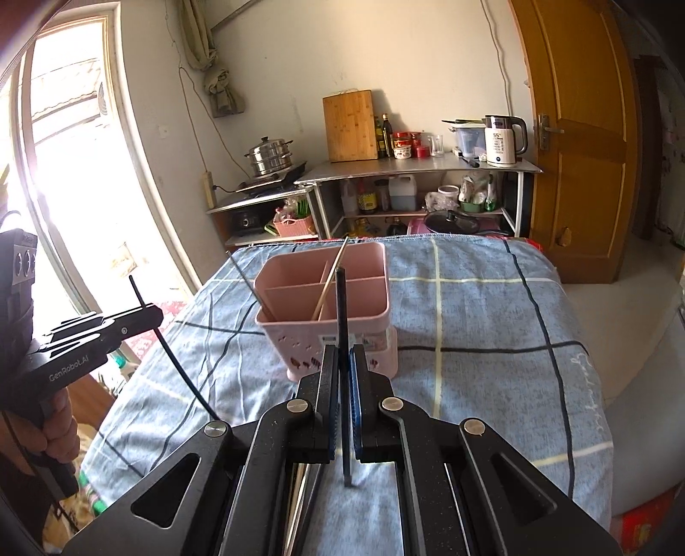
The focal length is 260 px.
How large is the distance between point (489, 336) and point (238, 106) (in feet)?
6.425

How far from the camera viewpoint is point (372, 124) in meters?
1.298

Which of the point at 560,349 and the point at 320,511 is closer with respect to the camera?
the point at 320,511

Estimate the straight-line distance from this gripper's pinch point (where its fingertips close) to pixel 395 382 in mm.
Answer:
203

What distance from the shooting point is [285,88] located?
4.333 feet

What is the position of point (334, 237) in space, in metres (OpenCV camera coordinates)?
(-0.035, -0.285, 1.482)

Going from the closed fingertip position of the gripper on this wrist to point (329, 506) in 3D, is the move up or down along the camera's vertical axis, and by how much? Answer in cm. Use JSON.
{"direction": "down", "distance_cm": 18.1}

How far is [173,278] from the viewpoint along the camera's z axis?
150.3 centimetres

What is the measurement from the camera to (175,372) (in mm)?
384

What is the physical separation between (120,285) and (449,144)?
4.227 m

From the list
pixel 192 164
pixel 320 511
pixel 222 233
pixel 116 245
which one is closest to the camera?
pixel 320 511

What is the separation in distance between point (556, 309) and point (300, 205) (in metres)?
1.298

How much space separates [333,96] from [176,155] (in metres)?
0.994

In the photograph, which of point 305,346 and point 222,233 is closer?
point 305,346

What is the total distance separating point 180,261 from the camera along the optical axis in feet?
4.586

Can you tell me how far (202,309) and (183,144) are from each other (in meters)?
1.277

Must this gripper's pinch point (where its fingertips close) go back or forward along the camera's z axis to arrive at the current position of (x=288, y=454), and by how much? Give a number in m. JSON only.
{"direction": "back", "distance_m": 0.069}

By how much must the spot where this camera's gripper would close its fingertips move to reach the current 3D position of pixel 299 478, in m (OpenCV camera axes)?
(-0.045, 0.167, 0.094)

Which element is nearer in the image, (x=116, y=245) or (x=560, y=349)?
(x=560, y=349)

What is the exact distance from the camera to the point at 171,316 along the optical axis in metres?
1.818

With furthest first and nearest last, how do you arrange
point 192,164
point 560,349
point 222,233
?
1. point 222,233
2. point 192,164
3. point 560,349

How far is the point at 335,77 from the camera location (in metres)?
1.222

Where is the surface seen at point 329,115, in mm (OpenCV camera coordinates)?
(-66, -1044, 1354)

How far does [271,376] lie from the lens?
0.345m

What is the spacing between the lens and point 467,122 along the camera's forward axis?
103.3 centimetres

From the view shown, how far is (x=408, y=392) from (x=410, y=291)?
0.630 feet

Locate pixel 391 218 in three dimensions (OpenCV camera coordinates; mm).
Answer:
(323, -433, 1609)
